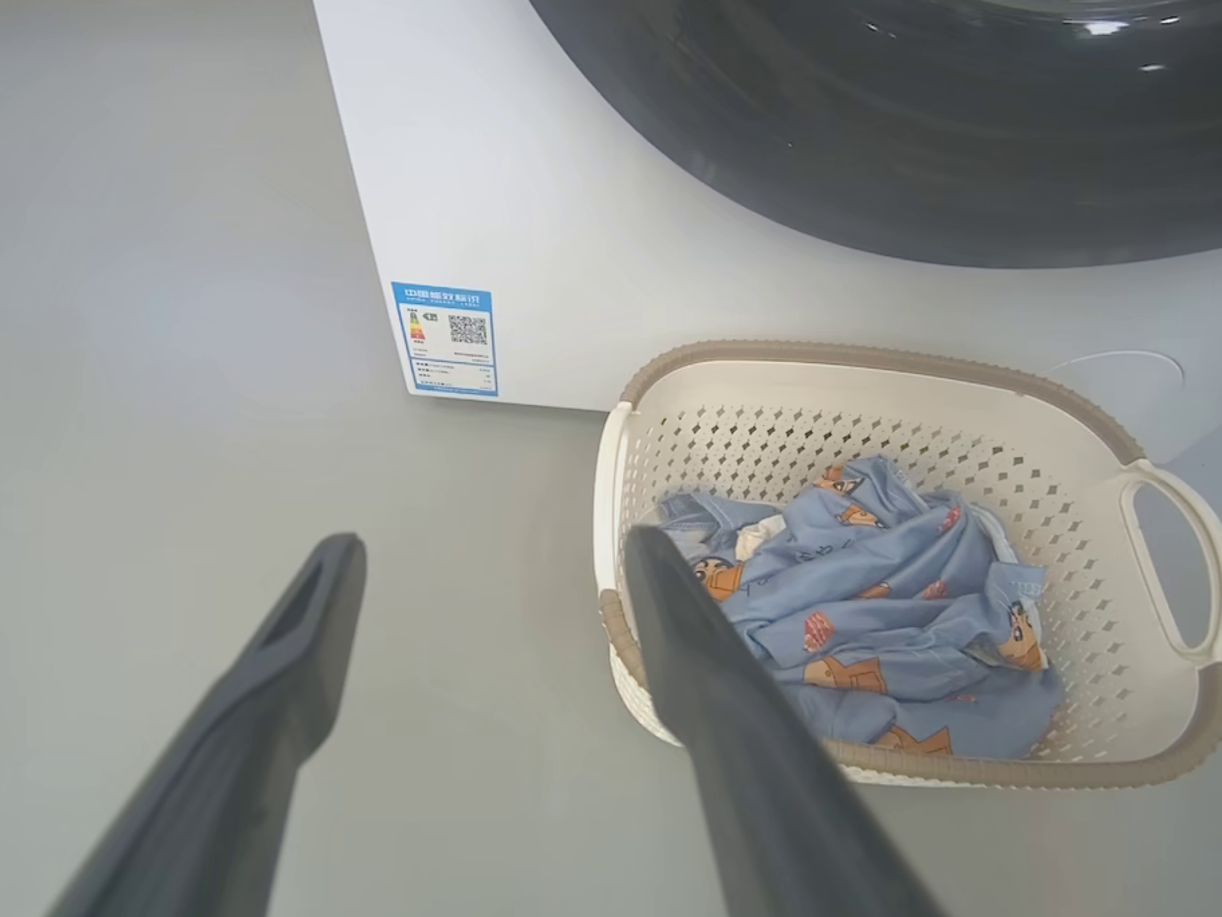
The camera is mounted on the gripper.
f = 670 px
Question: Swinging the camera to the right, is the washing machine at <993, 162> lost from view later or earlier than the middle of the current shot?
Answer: later

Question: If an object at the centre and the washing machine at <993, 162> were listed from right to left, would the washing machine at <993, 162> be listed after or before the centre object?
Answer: before

